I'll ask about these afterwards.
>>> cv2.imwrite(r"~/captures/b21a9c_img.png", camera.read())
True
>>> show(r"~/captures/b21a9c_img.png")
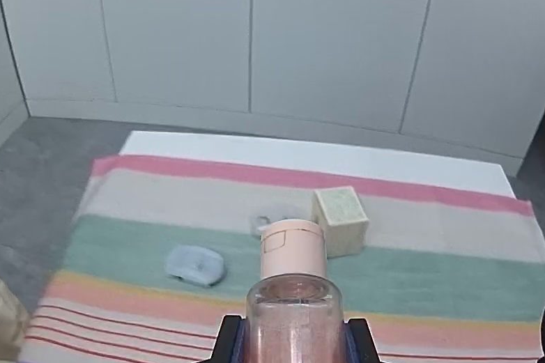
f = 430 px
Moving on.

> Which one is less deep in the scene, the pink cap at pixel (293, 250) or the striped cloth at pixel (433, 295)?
pink cap
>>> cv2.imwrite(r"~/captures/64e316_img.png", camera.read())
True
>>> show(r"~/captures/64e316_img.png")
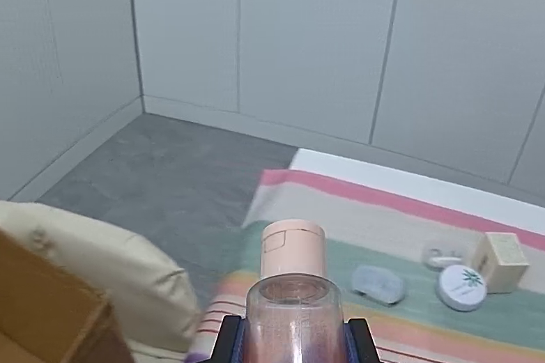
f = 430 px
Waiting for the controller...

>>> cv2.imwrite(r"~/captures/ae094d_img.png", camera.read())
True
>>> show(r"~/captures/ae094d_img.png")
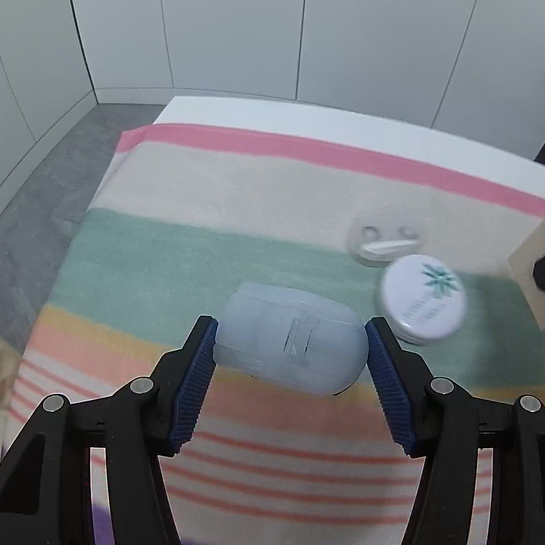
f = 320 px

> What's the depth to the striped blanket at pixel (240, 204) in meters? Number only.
0.222
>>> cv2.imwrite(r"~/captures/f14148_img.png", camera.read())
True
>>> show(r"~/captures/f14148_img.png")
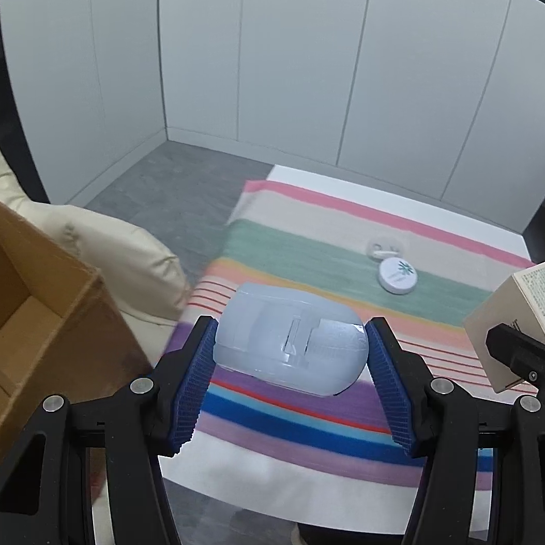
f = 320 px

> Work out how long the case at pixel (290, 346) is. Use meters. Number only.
0.057
